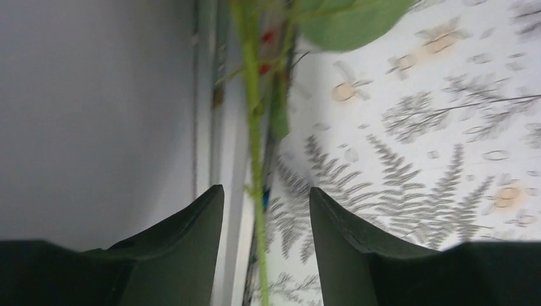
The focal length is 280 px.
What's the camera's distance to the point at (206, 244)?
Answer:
104 millimeters or so.
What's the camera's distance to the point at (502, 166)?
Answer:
136 millimeters or so.
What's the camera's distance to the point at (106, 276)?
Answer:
46 millimeters or so.
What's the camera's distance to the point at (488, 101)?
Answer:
120 millimeters or so.
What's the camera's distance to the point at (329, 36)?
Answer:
110 millimeters or so.
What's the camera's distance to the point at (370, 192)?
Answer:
148 millimeters or so.
